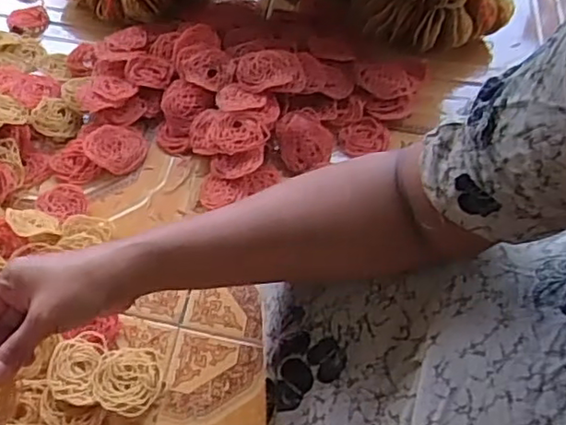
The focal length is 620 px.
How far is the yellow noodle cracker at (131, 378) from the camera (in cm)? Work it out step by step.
Opposite edges: (127, 347), (127, 418)
True size ≈ 6.2 cm
Size in pixels = 418 − 347 = 71 px
Depth = focal length × true size / size in pixels = 620 × 6.2 / 71 = 54.1 cm
